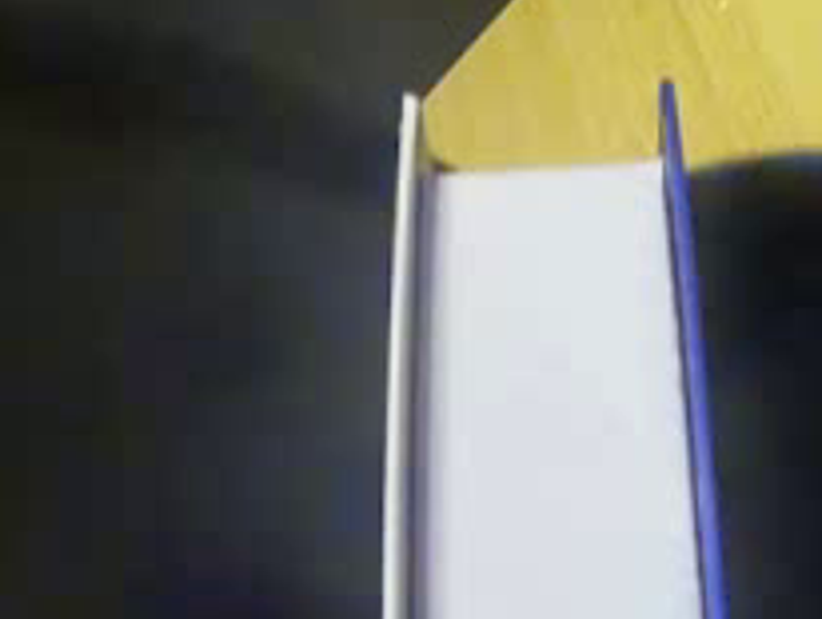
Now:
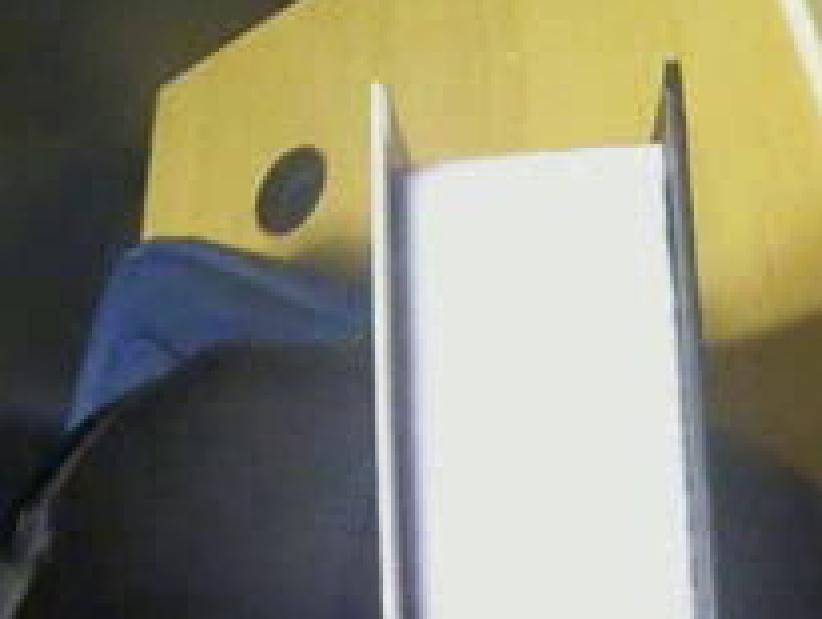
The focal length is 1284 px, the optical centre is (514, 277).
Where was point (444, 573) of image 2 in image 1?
moved
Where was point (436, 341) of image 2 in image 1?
moved
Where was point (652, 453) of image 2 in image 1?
moved
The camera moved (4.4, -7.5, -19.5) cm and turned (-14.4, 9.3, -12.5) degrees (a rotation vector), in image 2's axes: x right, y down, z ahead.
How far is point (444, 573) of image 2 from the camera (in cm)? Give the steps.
In image 1: it moved, so can't triangulate
Estimated depth ≈ 13.4 cm
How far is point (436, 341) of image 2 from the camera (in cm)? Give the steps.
In image 1: it moved, so can't triangulate
Estimated depth ≈ 14.3 cm
